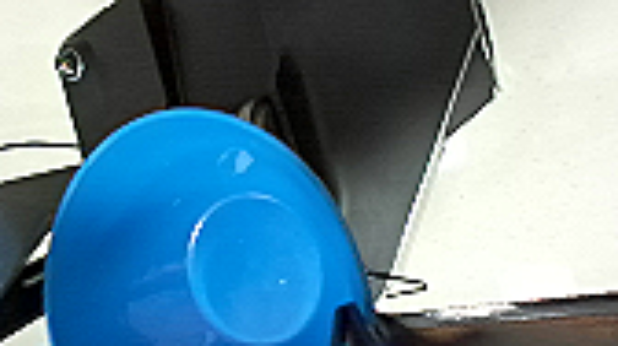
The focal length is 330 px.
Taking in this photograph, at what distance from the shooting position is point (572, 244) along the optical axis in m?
0.627

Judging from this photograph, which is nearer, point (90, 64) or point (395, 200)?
point (395, 200)

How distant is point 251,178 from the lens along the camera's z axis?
0.559ft

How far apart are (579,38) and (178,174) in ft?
2.238

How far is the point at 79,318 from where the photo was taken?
16.6 cm

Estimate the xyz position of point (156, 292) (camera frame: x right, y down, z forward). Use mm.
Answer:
(-84, 66, 183)

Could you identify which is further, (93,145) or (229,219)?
(93,145)

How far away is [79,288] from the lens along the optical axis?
16.7 centimetres

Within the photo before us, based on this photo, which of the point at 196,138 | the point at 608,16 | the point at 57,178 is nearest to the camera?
the point at 196,138

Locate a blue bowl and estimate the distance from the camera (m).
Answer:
(204, 248), 0.188 m

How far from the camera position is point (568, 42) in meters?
0.559

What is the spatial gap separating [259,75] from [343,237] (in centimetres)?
38.2

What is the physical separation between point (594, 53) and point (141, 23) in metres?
0.734

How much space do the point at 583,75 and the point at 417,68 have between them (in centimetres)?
40.2

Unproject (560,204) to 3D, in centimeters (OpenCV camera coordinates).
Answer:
(47.1, 5.9, 61.8)

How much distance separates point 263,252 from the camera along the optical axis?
0.579 feet

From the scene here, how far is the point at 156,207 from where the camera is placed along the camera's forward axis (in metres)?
0.181

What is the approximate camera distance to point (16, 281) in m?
0.187
